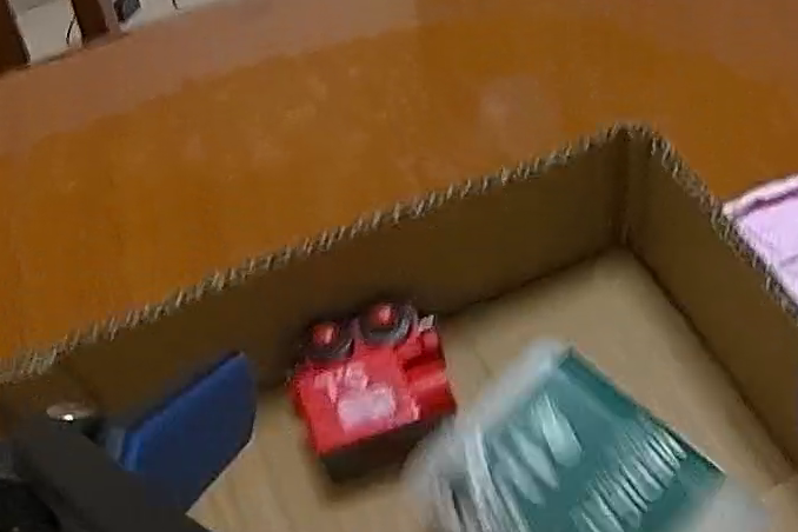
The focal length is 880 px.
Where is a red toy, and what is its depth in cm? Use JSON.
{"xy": [368, 396], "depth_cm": 26.5}
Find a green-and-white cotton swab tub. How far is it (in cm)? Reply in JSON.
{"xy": [574, 490], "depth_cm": 21.0}
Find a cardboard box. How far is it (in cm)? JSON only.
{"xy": [427, 213], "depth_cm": 28.3}
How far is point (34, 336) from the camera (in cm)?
32.6
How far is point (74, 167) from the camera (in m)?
0.397
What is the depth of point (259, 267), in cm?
26.4
